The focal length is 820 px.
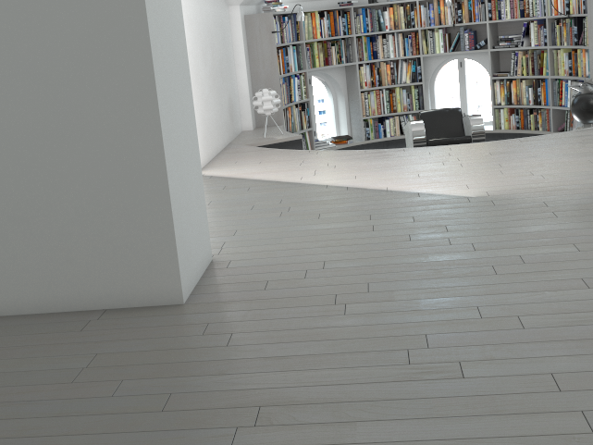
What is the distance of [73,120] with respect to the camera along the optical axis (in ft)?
11.8

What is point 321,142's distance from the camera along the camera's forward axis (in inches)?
442

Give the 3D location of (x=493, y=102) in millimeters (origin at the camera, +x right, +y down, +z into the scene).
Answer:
(2699, -1648, 11178)

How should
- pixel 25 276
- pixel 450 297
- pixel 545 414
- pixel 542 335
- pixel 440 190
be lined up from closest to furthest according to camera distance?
pixel 545 414
pixel 542 335
pixel 450 297
pixel 25 276
pixel 440 190

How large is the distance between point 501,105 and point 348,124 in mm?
2143

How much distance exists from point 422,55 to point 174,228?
831 cm

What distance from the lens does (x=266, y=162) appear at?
737 centimetres

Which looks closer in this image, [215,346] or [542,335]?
[542,335]

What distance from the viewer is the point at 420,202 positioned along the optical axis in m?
5.27

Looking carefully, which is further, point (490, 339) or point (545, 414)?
point (490, 339)

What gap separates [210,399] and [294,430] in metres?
0.39

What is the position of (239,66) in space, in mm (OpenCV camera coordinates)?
(-677, -1844, 9566)

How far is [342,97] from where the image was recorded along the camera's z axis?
11626 millimetres

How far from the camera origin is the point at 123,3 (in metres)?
3.46

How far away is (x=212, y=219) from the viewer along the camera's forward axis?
17.6 feet

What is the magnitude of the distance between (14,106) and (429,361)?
6.93 ft

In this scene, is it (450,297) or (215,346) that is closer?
(215,346)

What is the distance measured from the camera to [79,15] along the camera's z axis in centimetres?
349

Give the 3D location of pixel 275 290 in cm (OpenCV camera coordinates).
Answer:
(-10, 31, 383)

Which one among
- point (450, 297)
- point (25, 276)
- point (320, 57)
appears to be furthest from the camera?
point (320, 57)

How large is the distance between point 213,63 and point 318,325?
17.7 feet

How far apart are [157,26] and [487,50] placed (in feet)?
26.9

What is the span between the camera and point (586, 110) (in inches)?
313
